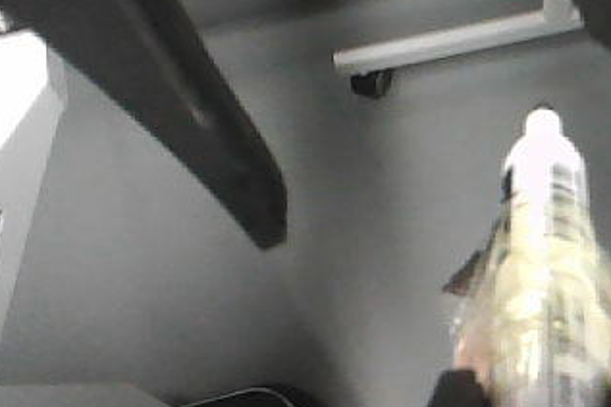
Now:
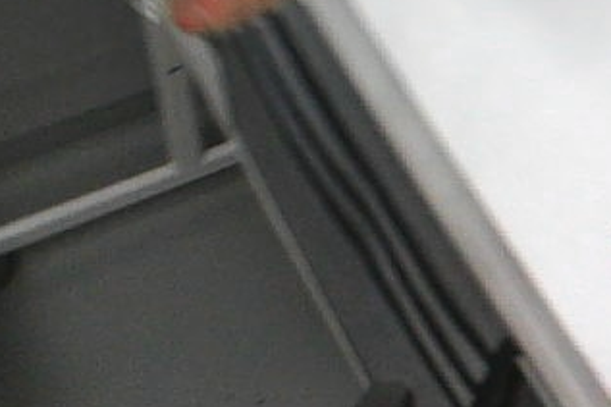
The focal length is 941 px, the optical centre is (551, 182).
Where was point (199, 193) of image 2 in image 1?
[562, 46]
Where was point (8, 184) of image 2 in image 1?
[398, 2]
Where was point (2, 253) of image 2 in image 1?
[385, 67]
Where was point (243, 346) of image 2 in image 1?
hidden
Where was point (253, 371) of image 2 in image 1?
hidden
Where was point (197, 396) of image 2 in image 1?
hidden
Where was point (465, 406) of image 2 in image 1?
out of view
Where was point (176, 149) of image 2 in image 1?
out of view
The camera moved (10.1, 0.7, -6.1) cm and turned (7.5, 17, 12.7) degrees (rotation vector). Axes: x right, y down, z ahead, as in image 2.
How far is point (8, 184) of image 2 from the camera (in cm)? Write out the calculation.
Match in image 1: (398, 2)
Lens distortion: too large to triangulate
Estimated depth ~ 124.0 cm
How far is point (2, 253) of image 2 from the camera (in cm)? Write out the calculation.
Match in image 1: (385, 67)
Lens distortion: too large to triangulate
Estimated depth ~ 118.7 cm
